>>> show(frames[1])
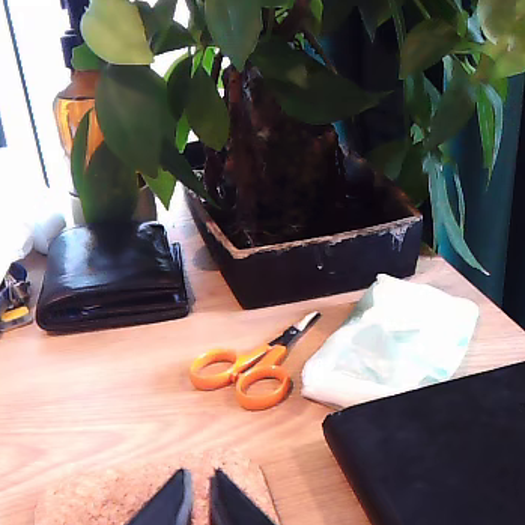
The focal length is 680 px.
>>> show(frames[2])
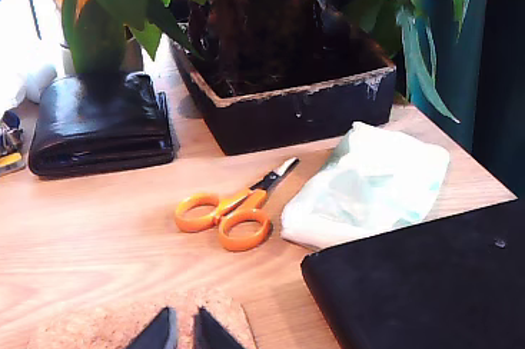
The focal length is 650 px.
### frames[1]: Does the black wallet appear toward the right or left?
left

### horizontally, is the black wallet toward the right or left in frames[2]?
left

